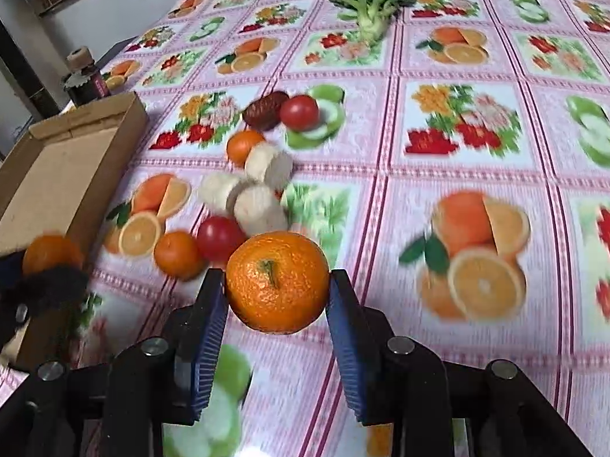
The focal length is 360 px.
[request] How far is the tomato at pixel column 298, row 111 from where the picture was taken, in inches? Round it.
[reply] about 11 inches
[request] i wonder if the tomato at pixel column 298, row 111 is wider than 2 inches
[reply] no
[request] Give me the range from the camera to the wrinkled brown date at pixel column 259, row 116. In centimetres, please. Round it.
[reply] about 30 centimetres
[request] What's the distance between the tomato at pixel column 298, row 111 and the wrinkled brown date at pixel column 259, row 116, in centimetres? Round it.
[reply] about 4 centimetres
